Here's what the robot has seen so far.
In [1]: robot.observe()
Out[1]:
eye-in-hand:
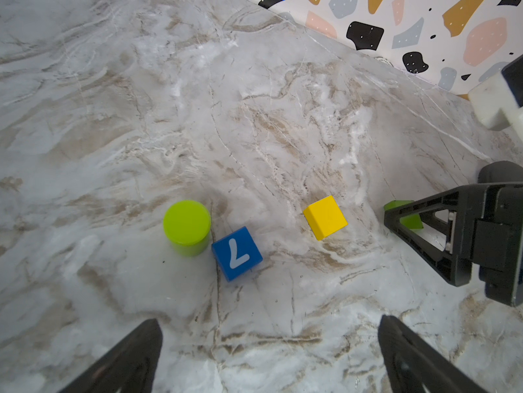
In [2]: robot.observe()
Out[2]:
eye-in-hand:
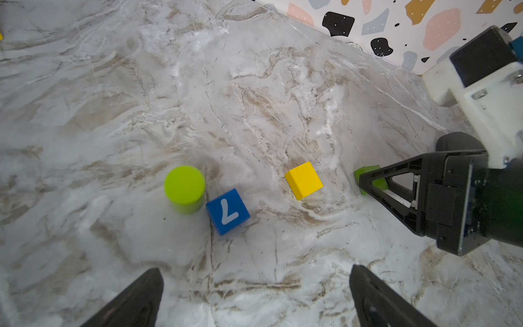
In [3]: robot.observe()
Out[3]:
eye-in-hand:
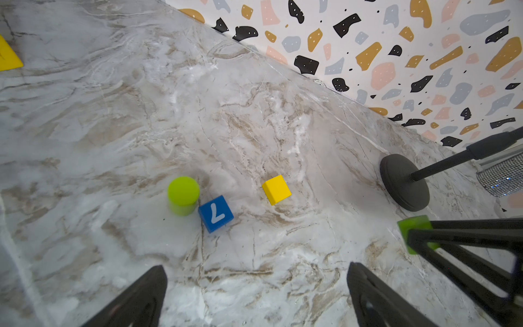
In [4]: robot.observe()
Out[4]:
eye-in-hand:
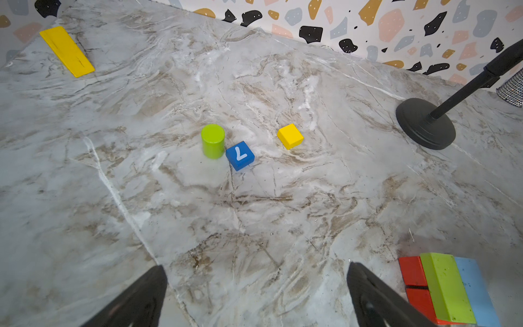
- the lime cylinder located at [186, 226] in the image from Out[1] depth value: 147 mm.
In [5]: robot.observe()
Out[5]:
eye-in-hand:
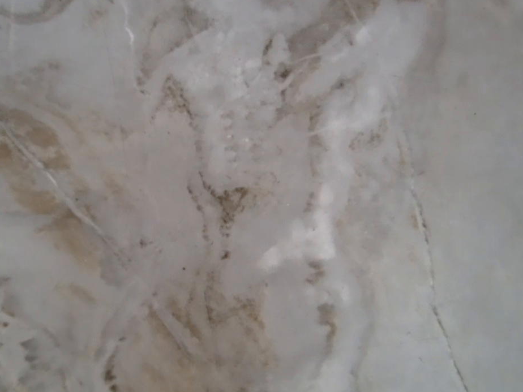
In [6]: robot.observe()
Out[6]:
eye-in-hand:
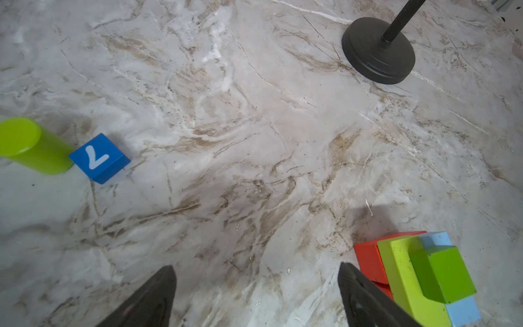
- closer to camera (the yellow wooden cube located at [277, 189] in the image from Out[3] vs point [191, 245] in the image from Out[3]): Point [191, 245] in the image from Out[3].
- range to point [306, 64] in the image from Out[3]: 427 mm.
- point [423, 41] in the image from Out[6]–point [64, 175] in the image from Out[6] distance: 536 mm.
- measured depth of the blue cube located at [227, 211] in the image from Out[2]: 168 mm.
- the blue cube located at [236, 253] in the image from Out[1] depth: 169 mm.
